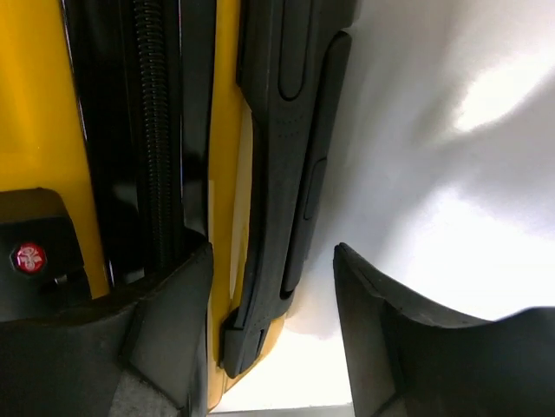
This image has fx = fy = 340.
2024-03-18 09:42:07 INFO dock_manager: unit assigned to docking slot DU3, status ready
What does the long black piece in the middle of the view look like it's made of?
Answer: Plastic
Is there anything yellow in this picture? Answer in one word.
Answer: Yes
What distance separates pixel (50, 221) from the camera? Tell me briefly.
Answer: The depth at pixel (50, 221) is 0.103 m.
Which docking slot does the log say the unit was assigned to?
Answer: DU3
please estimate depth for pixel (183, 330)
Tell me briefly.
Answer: Pixel (183, 330) is at a depth of 0.105 m.
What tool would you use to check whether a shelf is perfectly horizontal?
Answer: A spirit level
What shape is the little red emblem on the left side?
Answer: Round
